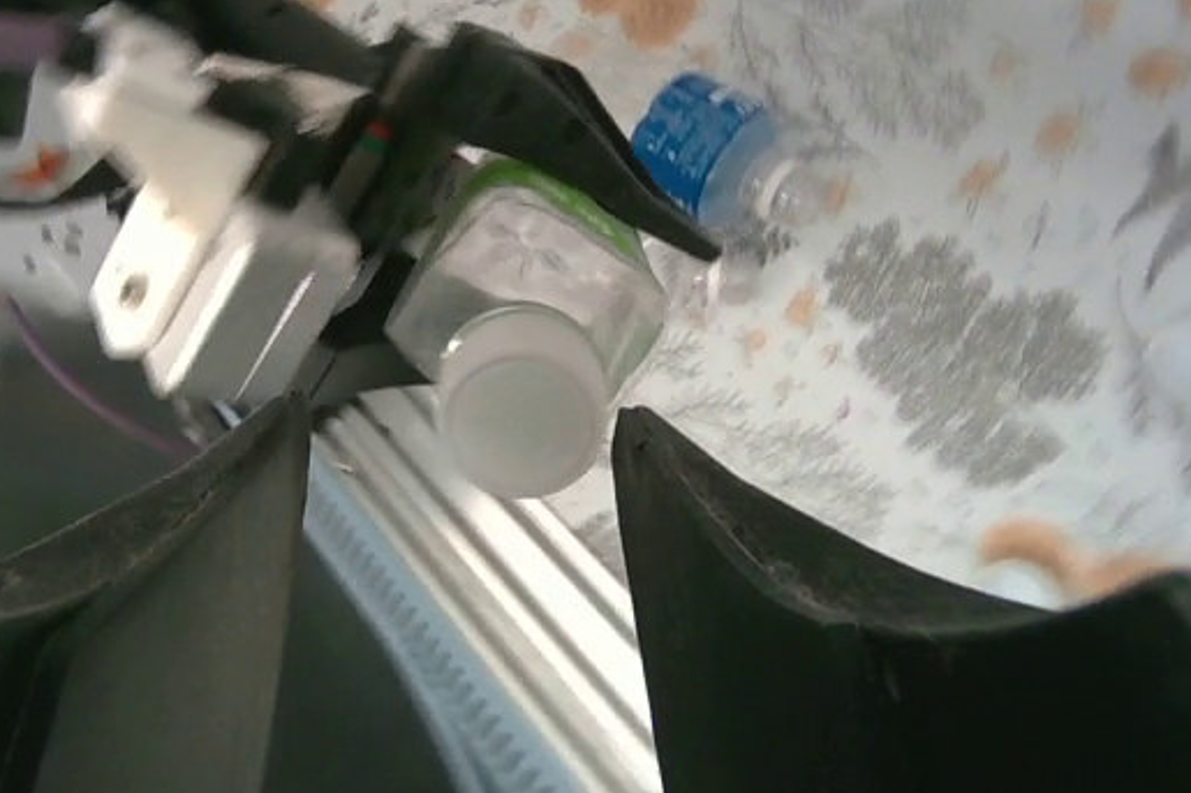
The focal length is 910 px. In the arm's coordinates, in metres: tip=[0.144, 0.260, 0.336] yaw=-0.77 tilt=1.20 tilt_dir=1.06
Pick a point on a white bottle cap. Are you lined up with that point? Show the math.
White bottle cap: pixel (526, 408)
Where the gripper would land if lowered vertically: (521, 432)
Offset right in the picture ≈ 0.001 m
Offset up in the picture ≈ 0.004 m
Picture right, in the arm's axes = (cos(yaw), sin(yaw)) = (cos(-0.77), sin(-0.77)) = (0.718, -0.696)
Picture up, in the arm's axes = (-sin(yaw), cos(yaw)) = (0.696, 0.718)
Move = offset right * picture right + offset up * picture up = 0.001 * (0.718, -0.696) + 0.004 * (0.696, 0.718) = (0.004, 0.002) m
Goal = tip + move = (0.144, 0.260) + (0.004, 0.002) = (0.148, 0.262) m
Length of the move = sqrt(0.004^2 + 0.002^2) = 0.004 m
Lined up (within 0.02 m)? 0.004 < 0.02, so yes
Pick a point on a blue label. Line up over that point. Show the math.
Blue label: pixel (704, 142)
Where the gripper would land if lowered vertically: (521, 432)
Offset right in the picture ≈ -0.043 m (as if seen from straight overhead; perspective puts the point's pixel right of the landing spot)
Offset up in the picture ≈ 0.161 m
Picture right, in the arm's axes = (cos(yaw), sin(yaw)) = (cos(-0.77), sin(-0.77)) = (0.718, -0.696)
Picture up, in the arm's axes = (-sin(yaw), cos(yaw)) = (0.696, 0.718)
Move = offset right * picture right + offset up * picture up = -0.043 * (0.718, -0.696) + 0.161 * (0.696, 0.718) = (0.081, 0.146) m
Goal = tip + move = (0.144, 0.260) + (0.081, 0.146) = (0.225, 0.406) m
Length of the move = sqrt(0.081^2 + 0.146^2) = 0.167 m
Lined up already (within 0.02 m)? 0.167 >= 0.02, so no
